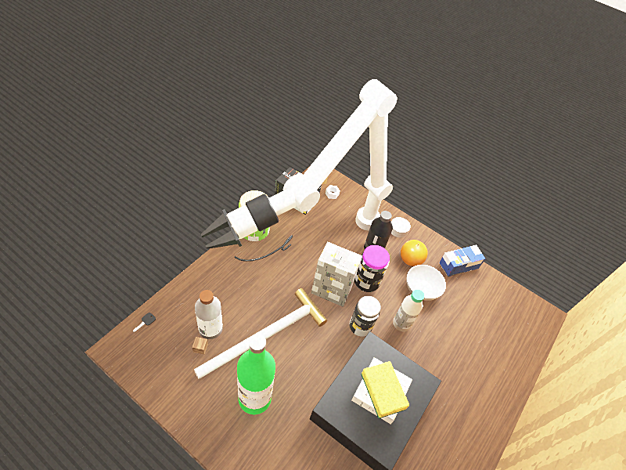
From where this photo was taken, how far away is the bottle at (379,230) in meters? Tell me briefly. -> Estimated at 1.27 m.
Could you tell me how far apart the bowl at (426,281) and the block at (199,345) really are in meters? Tell me briefly. -> About 0.64 m apart.
Measured from the camera, is the spot at pixel (154,186) farther than the spot at pixel (418,269)? Return a boolean. -> true
Which is nearer in depth, the block at (199,345) or the bowl at (426,281)? Answer in a sentence. -> Pretty sure it's the block.
In this picture, how far from the camera is the box at (462,260) in meters? Tell me briefly. -> Approximately 1.32 m.
How far off is the bottle at (379,230) from the box at (462,260) in meters? Answer in a sentence. -> I'd say 0.26 m.
depth from camera for the spot at pixel (567,365)
Answer in meters. Answer in a sentence. -> It's roughly 1.03 m from the lens.
